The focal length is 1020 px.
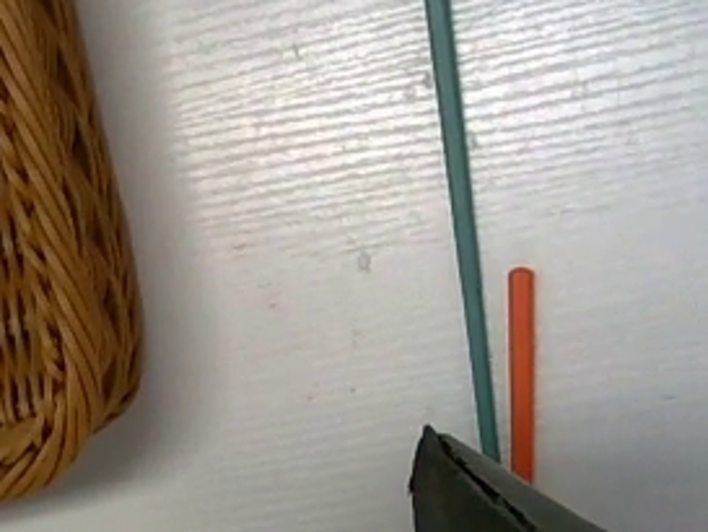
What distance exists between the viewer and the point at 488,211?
30.8 centimetres

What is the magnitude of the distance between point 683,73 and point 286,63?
0.111 meters

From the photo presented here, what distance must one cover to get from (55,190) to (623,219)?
0.158 m

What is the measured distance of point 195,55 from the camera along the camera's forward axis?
322mm

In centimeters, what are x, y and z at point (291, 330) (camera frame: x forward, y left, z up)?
(31.9, 2.0, -2.0)

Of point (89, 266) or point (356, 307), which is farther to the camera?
point (356, 307)

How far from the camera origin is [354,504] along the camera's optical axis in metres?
0.317

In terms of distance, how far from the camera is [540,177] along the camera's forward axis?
0.305m

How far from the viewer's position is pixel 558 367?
0.305 m

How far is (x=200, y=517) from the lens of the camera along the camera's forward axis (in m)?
0.326

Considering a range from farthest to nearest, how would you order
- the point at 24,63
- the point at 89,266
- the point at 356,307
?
the point at 356,307 > the point at 89,266 > the point at 24,63

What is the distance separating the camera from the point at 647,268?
30.1 centimetres

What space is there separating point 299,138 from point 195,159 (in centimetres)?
3.4

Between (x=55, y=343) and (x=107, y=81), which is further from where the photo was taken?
(x=107, y=81)

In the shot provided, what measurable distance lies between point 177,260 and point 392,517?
106mm

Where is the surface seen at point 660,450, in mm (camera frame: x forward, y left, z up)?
(301, -85, -53)

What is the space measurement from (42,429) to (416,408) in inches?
4.43

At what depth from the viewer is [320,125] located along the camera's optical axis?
316mm

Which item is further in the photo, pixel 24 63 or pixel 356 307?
pixel 356 307

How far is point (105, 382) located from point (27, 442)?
3.7 cm

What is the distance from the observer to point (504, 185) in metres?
0.307

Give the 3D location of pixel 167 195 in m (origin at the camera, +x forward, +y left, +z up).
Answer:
(0.325, 0.060, 0.023)

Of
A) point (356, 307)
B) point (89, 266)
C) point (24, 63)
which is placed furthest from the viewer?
point (356, 307)
